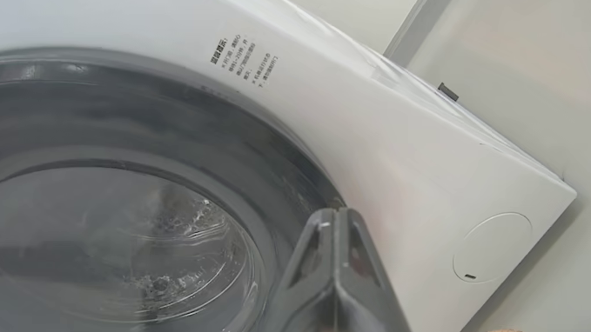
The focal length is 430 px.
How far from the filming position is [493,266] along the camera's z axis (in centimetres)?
54.3

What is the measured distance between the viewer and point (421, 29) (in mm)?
1042

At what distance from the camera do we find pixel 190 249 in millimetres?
499

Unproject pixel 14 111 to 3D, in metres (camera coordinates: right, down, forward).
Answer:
(-0.212, -0.040, 0.356)

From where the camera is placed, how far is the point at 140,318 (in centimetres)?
53.6

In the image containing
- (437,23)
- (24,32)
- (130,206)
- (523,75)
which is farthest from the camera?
(437,23)

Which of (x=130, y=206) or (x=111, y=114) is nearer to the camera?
(x=111, y=114)

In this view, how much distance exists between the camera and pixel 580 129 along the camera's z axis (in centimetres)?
57.4

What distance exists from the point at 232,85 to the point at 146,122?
3.02 inches

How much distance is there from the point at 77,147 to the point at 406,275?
38.1 centimetres

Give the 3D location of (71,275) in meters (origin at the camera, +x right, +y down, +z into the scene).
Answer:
(-0.247, 0.123, 0.496)

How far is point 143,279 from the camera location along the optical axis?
51.5 cm

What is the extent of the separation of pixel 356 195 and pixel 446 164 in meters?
0.107

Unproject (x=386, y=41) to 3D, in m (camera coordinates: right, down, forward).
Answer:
(0.215, -0.293, 1.018)

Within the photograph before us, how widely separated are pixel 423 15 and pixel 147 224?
2.730ft

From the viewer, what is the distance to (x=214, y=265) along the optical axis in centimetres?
50.3

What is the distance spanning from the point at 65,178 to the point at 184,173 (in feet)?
0.372

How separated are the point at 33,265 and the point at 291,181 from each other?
0.965 ft

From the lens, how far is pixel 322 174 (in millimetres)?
414

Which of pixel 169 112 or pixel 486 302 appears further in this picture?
pixel 486 302

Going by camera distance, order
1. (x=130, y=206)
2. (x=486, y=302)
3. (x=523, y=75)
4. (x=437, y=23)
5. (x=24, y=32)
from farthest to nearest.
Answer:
(x=437, y=23) → (x=523, y=75) → (x=486, y=302) → (x=130, y=206) → (x=24, y=32)

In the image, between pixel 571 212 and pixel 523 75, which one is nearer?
pixel 571 212

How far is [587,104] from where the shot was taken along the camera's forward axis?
579 mm
